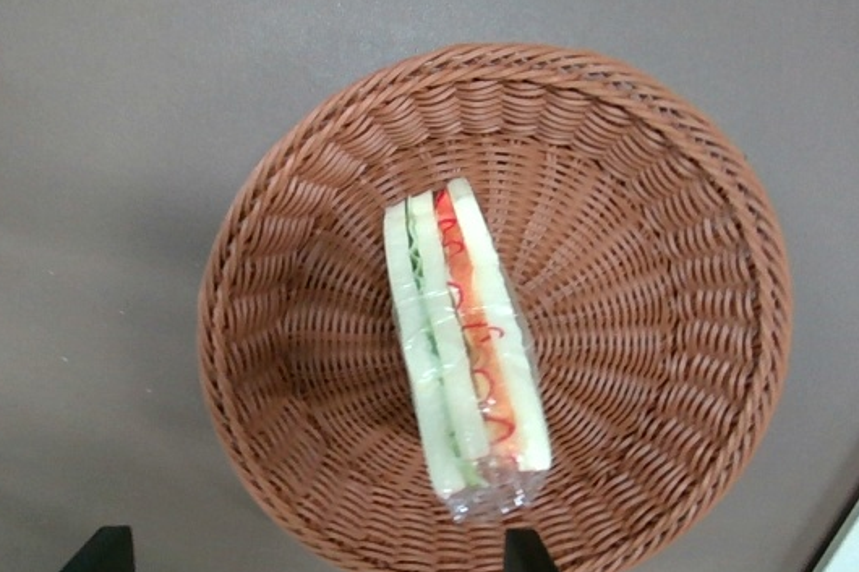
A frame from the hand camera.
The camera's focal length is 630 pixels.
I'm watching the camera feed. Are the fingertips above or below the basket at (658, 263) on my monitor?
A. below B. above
A.
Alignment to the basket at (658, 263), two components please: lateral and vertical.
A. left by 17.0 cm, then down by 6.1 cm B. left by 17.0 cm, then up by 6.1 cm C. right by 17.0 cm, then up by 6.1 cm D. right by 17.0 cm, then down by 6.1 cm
C.
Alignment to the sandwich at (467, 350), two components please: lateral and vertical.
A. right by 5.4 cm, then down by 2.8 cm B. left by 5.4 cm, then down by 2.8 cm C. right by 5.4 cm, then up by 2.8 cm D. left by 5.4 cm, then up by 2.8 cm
C.
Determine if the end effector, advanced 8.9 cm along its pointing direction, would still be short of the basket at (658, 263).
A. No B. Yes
B.
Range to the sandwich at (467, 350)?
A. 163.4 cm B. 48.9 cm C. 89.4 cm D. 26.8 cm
D.
